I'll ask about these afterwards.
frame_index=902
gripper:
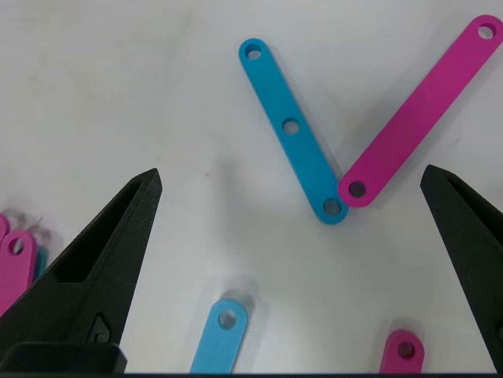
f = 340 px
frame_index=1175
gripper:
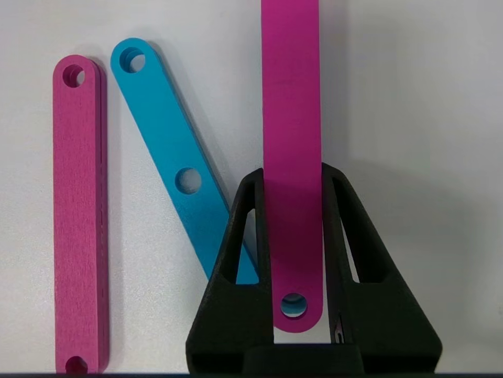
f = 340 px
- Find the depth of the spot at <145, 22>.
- approx. 13.9 centimetres
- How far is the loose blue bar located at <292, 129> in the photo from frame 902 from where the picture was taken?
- approx. 19.5 centimetres
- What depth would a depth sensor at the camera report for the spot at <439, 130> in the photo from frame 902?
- approx. 18.8 centimetres
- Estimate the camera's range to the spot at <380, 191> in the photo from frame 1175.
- approx. 12.5 centimetres
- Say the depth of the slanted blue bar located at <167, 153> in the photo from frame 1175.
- approx. 12.9 centimetres
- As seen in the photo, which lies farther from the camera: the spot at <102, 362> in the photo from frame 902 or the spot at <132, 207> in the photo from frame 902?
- the spot at <132, 207> in the photo from frame 902
